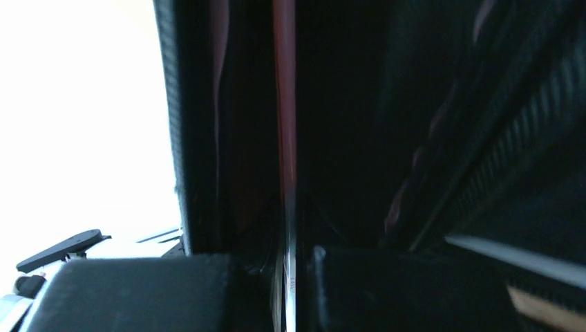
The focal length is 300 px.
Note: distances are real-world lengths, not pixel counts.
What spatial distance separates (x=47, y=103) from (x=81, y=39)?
0.138 metres

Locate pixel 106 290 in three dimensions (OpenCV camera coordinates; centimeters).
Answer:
(-1.9, 1.3, 3.1)

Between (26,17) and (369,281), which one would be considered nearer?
(369,281)

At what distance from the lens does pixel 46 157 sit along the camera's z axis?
1.929 feet

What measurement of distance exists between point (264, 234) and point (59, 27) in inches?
23.43

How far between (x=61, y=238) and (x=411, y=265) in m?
0.879

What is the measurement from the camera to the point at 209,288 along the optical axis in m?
0.031

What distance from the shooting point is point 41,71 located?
507 mm

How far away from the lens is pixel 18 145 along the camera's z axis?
21.99 inches

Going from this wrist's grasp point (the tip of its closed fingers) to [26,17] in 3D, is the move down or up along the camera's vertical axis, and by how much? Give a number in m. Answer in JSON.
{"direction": "up", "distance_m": 0.249}

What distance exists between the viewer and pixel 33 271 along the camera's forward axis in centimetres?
47.1

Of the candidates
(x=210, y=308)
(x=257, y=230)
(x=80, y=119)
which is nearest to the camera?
(x=210, y=308)

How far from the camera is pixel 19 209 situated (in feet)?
2.041

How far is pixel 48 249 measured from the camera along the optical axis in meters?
0.506

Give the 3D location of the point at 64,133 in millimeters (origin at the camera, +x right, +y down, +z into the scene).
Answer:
(-442, -60, 576)

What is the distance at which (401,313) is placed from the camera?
0.096 feet

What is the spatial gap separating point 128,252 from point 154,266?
1.948 feet

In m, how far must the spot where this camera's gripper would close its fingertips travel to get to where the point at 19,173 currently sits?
0.691

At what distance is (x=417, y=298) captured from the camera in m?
0.030

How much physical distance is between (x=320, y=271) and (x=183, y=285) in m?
0.015

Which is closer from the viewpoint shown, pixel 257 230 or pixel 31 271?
pixel 257 230

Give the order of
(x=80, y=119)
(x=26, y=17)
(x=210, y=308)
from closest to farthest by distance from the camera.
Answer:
(x=210, y=308), (x=26, y=17), (x=80, y=119)

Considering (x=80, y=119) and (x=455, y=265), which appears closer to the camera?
(x=455, y=265)

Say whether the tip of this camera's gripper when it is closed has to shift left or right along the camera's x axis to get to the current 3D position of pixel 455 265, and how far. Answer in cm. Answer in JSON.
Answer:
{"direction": "right", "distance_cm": 2.4}

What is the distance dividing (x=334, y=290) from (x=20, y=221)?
85.2 centimetres

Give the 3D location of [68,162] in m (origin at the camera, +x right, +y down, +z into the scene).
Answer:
(-0.458, -0.005, 0.607)

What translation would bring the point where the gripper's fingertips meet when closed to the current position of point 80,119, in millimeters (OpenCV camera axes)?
(-401, -106, 421)
